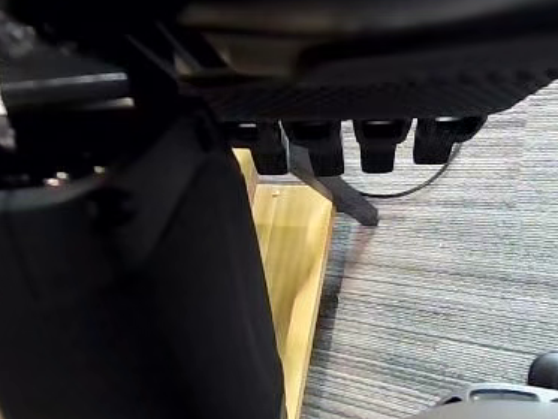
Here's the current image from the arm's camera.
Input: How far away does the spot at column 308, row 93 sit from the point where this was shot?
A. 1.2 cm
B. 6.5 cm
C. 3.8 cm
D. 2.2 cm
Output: B
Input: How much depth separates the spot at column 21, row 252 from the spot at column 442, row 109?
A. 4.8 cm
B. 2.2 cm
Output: B
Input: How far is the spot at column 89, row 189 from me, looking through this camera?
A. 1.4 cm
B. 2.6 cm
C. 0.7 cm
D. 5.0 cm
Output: D
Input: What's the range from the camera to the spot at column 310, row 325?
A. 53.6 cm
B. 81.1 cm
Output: A
